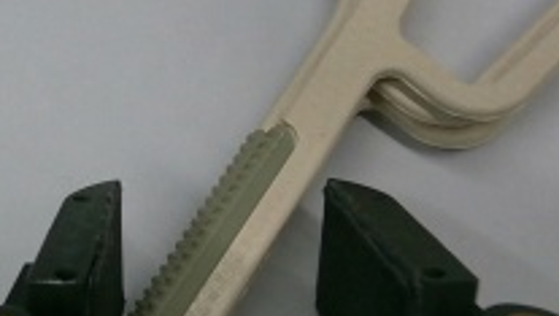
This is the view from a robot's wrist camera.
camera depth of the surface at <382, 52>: 125 millimetres
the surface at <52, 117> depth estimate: 123 millimetres
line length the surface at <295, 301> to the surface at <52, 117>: 65 millimetres
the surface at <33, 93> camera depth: 125 millimetres
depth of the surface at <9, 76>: 127 millimetres
